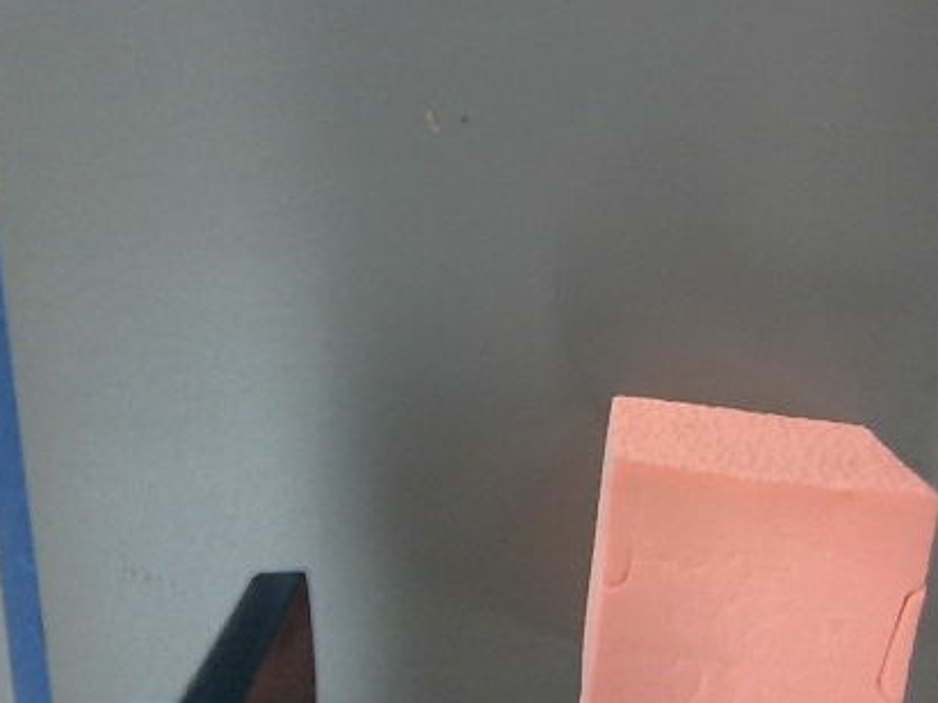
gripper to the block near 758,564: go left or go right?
Right.
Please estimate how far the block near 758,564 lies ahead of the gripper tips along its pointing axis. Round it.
Looks like 4 centimetres.
